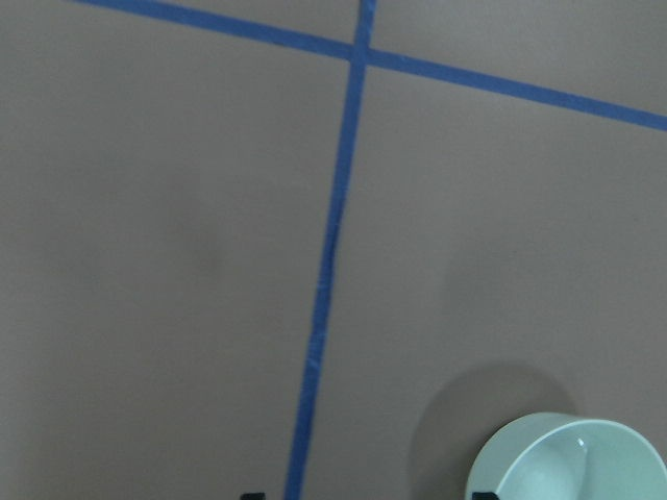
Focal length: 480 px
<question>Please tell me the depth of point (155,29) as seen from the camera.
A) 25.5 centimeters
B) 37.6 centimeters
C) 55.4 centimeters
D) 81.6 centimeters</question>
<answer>A) 25.5 centimeters</answer>
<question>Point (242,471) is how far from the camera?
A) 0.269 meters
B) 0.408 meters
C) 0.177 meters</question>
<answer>A) 0.269 meters</answer>
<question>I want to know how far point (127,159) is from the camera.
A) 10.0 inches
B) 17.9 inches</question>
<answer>A) 10.0 inches</answer>
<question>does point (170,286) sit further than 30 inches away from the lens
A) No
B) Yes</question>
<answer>A) No</answer>
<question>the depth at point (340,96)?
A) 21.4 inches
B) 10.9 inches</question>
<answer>B) 10.9 inches</answer>
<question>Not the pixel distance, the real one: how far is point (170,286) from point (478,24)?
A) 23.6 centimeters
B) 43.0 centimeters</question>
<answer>A) 23.6 centimeters</answer>
